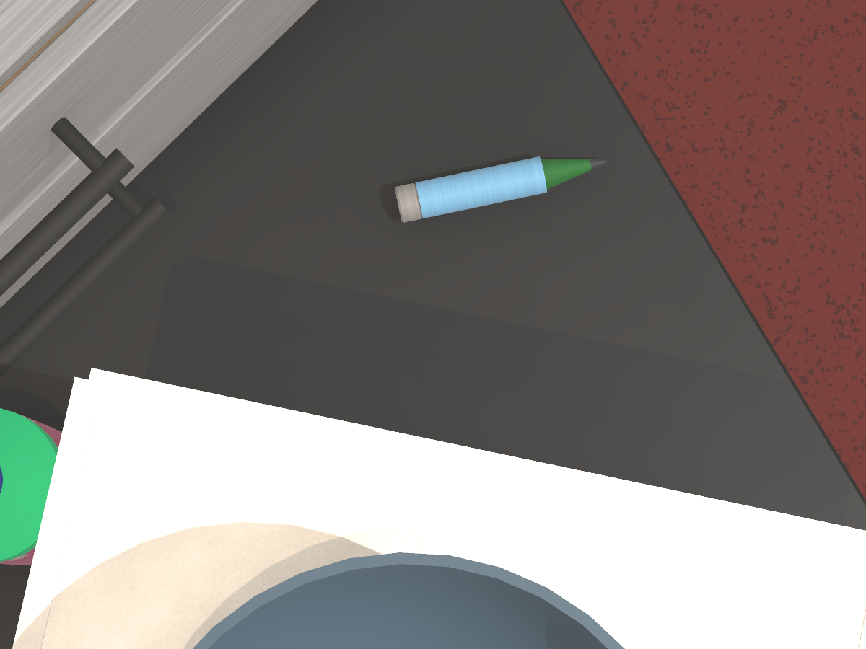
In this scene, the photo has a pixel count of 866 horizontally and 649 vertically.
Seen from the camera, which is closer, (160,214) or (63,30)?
(63,30)

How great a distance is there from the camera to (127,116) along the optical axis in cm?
101.7

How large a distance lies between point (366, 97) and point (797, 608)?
21.63 inches

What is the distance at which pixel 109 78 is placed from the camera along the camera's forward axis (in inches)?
37.42

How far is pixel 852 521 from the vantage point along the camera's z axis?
1102 millimetres

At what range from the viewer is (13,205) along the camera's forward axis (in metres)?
0.986

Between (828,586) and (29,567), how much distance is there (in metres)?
0.564

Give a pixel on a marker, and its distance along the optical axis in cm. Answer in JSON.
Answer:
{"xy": [487, 186], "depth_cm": 110.5}

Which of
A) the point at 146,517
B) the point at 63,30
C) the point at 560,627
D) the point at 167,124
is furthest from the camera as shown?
the point at 167,124

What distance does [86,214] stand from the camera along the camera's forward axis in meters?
1.096

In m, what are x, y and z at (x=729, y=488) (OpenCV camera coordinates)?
(0.144, 0.080, 1.105)

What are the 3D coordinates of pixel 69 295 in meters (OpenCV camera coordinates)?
(-0.168, -0.013, 1.049)

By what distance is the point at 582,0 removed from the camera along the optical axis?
1.808 metres

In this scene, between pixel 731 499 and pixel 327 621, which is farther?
pixel 731 499

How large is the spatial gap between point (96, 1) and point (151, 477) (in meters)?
0.316

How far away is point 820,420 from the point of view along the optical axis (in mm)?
1767

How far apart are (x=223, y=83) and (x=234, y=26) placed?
6.8cm

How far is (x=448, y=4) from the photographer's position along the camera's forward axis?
1134mm
